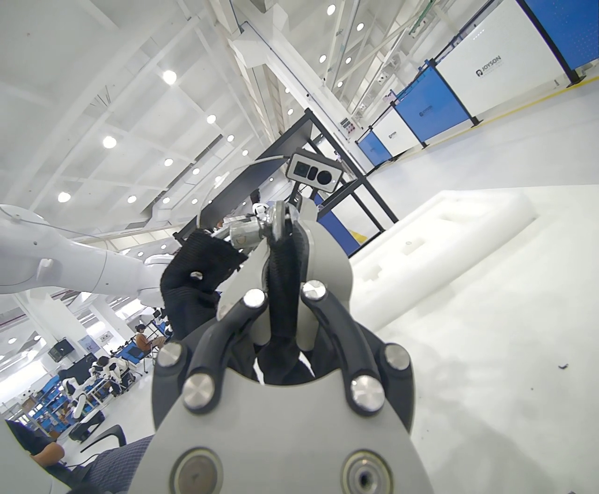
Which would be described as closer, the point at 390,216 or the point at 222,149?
the point at 390,216

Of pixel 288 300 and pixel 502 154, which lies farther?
pixel 502 154

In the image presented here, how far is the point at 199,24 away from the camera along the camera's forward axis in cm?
329.9

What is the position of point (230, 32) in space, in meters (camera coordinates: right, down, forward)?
(-0.889, -3.231, 3.410)

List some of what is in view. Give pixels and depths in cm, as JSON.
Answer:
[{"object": "white foam tray", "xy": [449, 243], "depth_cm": 31.5}]

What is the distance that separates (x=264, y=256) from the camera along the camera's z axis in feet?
0.361

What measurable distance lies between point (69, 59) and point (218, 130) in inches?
138.52

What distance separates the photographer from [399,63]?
5128 mm

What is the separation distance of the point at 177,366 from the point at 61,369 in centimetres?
673.2

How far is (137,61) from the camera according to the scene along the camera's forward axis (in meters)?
3.135

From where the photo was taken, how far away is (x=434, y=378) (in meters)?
0.224

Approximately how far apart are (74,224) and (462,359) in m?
6.785

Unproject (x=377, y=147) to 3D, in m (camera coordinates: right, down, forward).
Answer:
(2.044, -2.053, 5.024)

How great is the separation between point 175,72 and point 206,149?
2.670m

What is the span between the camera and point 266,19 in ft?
11.424

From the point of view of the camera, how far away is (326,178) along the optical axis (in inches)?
10.84

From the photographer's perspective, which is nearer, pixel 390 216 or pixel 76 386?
pixel 390 216

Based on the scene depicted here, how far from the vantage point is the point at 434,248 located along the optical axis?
335mm
